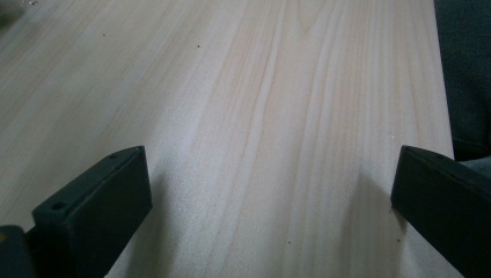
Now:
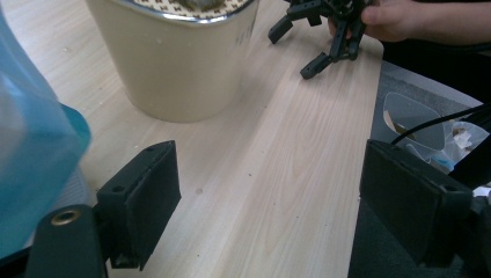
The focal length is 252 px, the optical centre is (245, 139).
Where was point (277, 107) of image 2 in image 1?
out of view
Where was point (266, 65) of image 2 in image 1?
out of view
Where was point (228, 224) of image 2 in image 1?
[236, 12]
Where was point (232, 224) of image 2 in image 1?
[241, 11]
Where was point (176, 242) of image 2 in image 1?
[161, 41]
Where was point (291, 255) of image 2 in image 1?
[341, 32]
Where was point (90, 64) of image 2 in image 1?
out of view
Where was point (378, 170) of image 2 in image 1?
on the gripper
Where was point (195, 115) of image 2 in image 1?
out of view
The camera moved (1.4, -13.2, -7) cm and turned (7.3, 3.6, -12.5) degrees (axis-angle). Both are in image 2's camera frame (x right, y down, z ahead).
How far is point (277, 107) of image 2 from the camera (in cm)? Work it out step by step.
Match in image 1: out of view, so can't triangulate
Estimated depth ≈ 31.4 cm
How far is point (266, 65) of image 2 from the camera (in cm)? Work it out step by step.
Match in image 1: out of view, so can't triangulate
Estimated depth ≈ 35.4 cm
